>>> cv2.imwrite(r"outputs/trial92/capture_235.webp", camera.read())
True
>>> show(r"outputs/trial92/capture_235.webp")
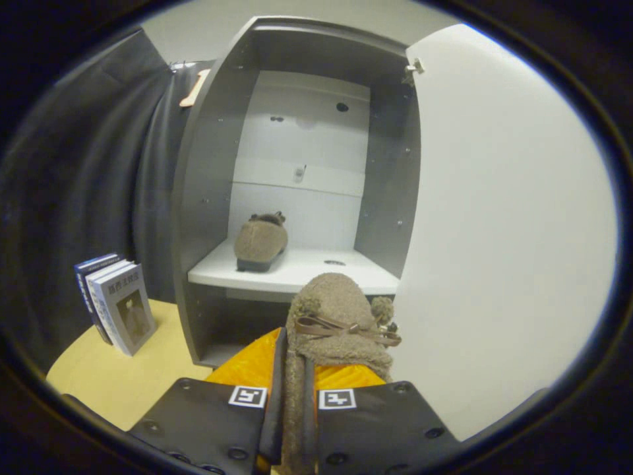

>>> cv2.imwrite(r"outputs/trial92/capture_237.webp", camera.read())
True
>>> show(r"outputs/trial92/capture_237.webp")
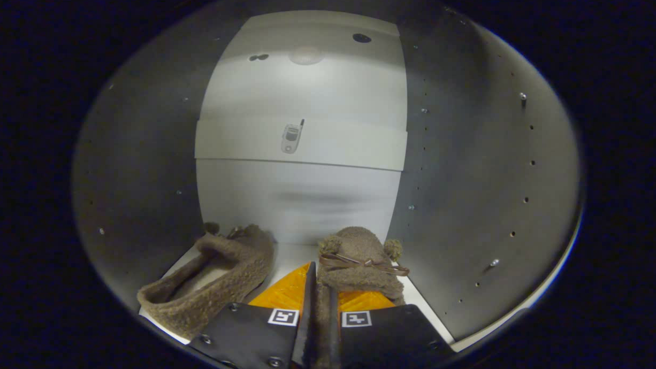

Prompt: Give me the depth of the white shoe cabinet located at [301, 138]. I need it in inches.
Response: 10 inches

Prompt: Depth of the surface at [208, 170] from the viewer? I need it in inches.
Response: 10 inches

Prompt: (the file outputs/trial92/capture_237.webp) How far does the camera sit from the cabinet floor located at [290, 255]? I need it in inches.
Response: 10 inches

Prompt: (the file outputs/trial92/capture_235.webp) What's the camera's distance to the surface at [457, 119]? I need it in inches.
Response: 8 inches

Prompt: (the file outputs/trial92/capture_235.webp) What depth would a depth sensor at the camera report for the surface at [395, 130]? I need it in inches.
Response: 16 inches

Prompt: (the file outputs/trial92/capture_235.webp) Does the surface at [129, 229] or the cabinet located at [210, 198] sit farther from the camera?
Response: The surface at [129, 229]

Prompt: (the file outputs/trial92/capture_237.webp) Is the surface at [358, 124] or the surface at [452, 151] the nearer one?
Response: The surface at [452, 151]

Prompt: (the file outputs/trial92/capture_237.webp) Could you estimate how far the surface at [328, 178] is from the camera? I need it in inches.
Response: 11 inches

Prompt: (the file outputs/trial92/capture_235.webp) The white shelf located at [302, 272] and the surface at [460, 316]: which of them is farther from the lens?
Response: The white shelf located at [302, 272]

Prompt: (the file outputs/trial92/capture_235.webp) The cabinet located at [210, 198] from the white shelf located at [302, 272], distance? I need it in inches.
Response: 9 inches

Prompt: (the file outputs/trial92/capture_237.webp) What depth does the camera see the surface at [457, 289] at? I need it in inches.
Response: 4 inches

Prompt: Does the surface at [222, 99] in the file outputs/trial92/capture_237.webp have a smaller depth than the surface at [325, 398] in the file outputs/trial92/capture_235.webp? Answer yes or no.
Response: No

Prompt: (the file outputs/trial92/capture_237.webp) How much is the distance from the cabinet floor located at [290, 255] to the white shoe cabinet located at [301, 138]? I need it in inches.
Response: 8 inches

